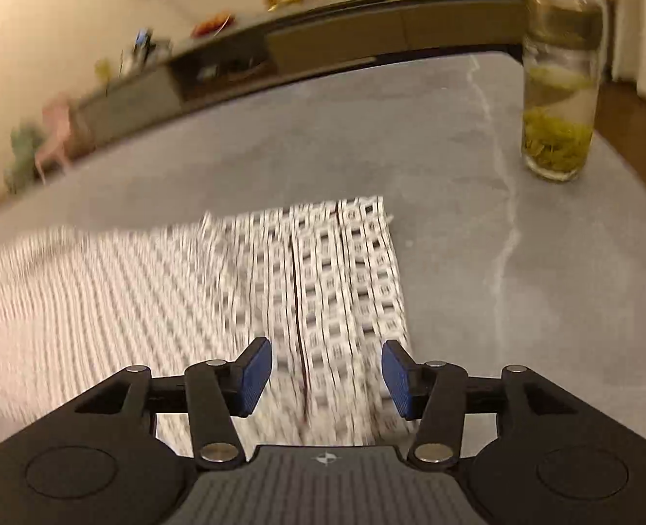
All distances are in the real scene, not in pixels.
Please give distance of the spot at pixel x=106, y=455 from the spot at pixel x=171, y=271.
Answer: ~0.262 m
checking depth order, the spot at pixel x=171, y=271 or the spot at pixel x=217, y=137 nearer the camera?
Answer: The spot at pixel x=171, y=271 is nearer.
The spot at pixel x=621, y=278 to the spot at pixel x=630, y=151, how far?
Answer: Somewhere around 1.202 m.
